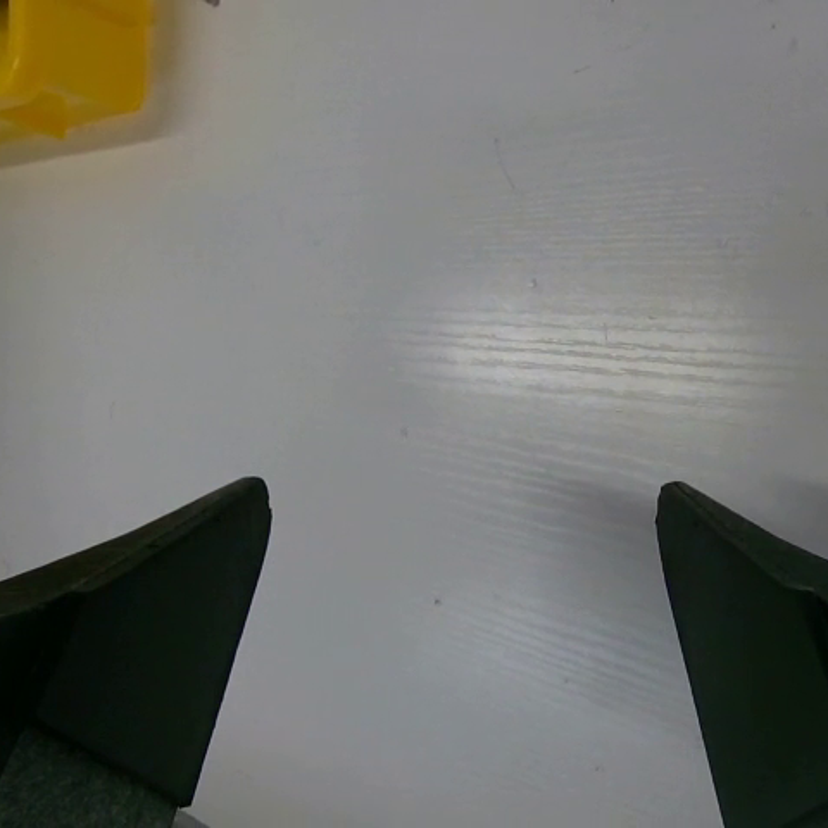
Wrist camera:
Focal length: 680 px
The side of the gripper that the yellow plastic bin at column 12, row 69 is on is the left.
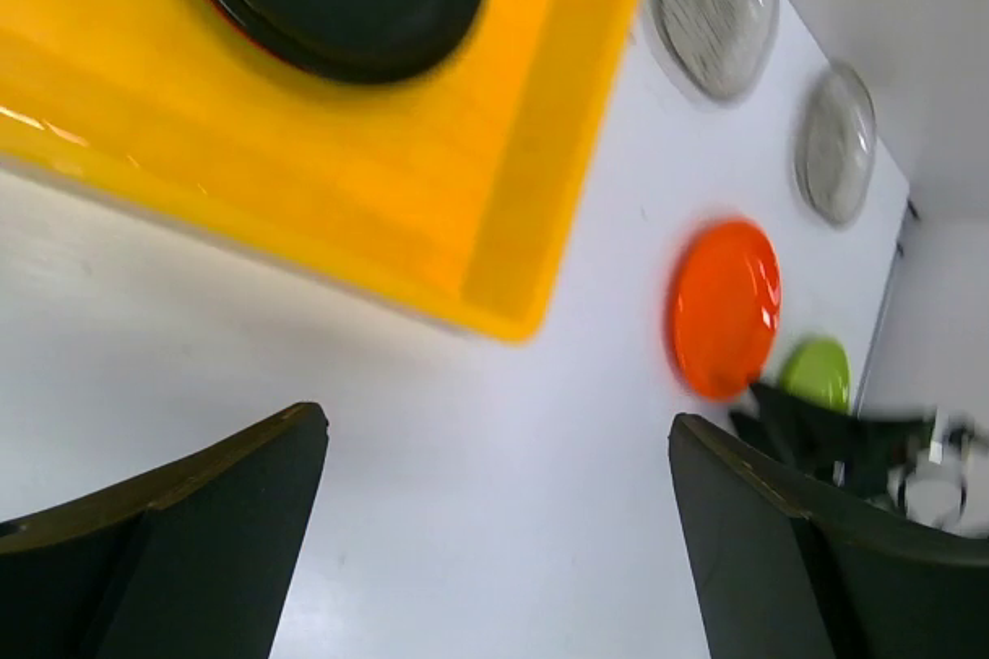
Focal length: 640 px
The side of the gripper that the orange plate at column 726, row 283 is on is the right.
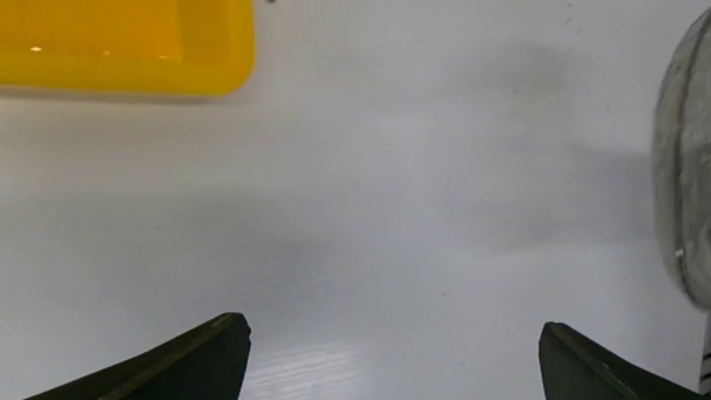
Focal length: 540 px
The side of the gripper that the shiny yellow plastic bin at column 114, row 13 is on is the left.
